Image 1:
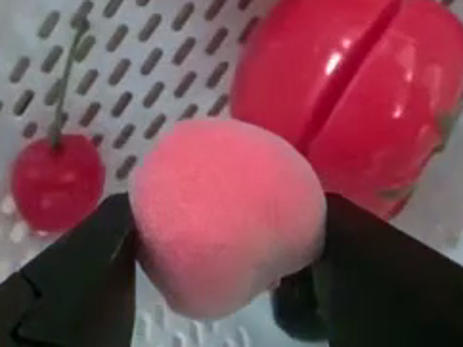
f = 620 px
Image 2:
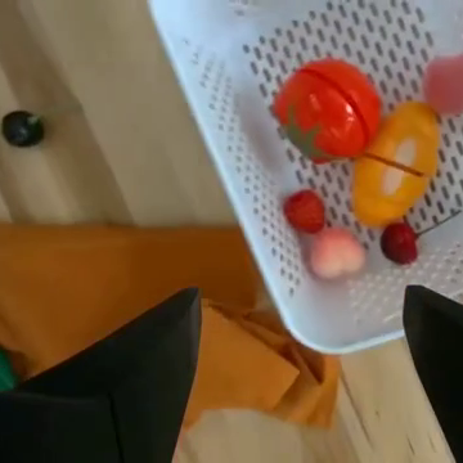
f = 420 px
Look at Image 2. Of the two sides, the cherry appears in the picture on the right.
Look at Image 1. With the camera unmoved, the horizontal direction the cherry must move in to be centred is right.
